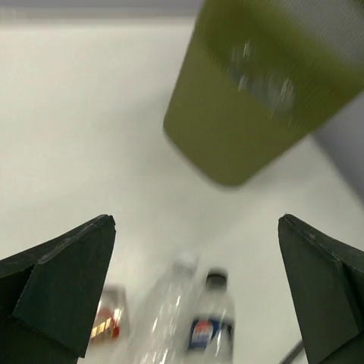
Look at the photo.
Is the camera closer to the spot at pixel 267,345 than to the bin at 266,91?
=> Nope.
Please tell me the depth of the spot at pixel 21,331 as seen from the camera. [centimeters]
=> 8 cm.
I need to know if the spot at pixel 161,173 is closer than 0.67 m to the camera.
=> Yep.
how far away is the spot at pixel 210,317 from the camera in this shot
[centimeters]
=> 37 cm.
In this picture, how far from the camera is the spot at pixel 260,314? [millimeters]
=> 443 mm.
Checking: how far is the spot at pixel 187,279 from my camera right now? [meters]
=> 0.39 m.
